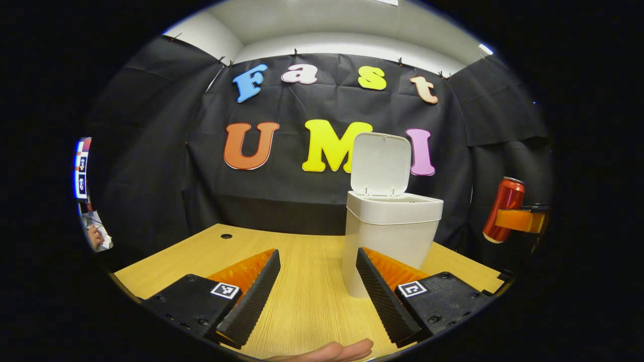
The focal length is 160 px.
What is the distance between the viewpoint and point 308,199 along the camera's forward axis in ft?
2.343

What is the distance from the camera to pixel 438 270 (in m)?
0.336

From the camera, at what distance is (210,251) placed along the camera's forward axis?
407 millimetres

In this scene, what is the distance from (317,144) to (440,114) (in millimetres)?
795

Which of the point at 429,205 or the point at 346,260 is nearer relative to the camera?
the point at 429,205

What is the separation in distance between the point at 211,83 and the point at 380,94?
3.506ft

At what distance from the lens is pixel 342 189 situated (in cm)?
72.7

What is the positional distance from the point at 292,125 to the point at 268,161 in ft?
0.765

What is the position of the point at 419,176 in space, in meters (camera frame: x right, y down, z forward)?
(0.513, -0.045, 0.725)

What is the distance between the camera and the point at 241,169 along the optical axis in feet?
2.368

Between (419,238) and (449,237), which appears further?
(449,237)

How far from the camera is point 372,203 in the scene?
24.7 centimetres

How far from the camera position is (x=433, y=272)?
13.14 inches

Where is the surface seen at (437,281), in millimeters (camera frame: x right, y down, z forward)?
(72, 68, 61)

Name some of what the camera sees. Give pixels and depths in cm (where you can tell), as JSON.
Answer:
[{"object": "white desktop bin", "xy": [390, 236], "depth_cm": 24.6}, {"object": "wooden table", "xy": [307, 301], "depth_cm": 26.8}, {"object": "red pop can", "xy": [508, 193]}]

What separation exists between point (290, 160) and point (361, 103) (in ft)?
1.705

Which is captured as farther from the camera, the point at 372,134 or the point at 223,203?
the point at 223,203

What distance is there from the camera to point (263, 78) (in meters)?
0.727
